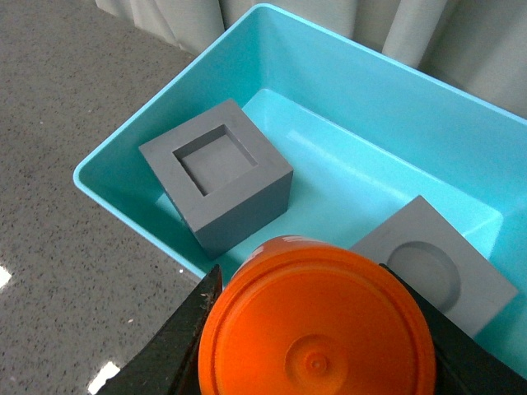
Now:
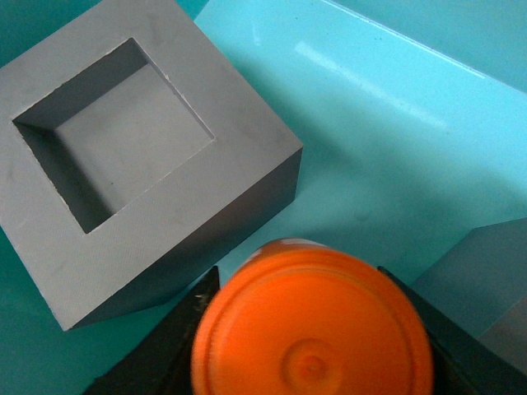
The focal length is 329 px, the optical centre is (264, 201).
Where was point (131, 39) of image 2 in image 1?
[223, 124]
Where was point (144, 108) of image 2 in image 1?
[224, 152]
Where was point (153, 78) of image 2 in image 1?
[227, 141]
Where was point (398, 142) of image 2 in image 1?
[344, 185]
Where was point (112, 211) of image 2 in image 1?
[208, 193]
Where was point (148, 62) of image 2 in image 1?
[227, 133]
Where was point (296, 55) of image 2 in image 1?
[290, 137]
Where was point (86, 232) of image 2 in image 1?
[203, 196]
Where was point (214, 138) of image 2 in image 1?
[257, 165]
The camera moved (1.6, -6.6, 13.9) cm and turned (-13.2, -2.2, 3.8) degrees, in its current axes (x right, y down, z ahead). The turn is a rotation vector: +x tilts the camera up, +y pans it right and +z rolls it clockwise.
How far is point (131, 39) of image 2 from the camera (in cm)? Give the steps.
Match in image 1: (223, 124)
Lens distortion: small
Without the rotation = (223, 124) rotated by (13.2, 2.2, -3.8) degrees = (225, 41)
Disparity in x = 225 − 131 = 94 px
Pixels from centre = 225 − 264 = -39 px
Depth = (focal length × move right − pixels from centre × move ahead) ÷ disparity = (329 × 1.6 − (-39) × 13.9) ÷ 94 = (526.4 − (-542.1)) ÷ 94 = 1068.5 ÷ 94 = 11.4 cm
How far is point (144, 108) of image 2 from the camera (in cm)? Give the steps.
Match in image 1: (224, 152)
Lens distortion: small
Without the rotation = (224, 152) rotated by (13.2, 2.2, -3.8) degrees = (229, 73)
Disparity in x = 229 − 144 = 85 px
Pixels from centre = 229 − 264 = -35 px
Depth = (focal length × move right − pixels from centre × move ahead) ÷ disparity = (329 × 1.6 − (-35) × 13.9) ÷ 85 = (526.4 − (-486.5)) ÷ 85 = 1012.9 ÷ 85 = 11.9 cm
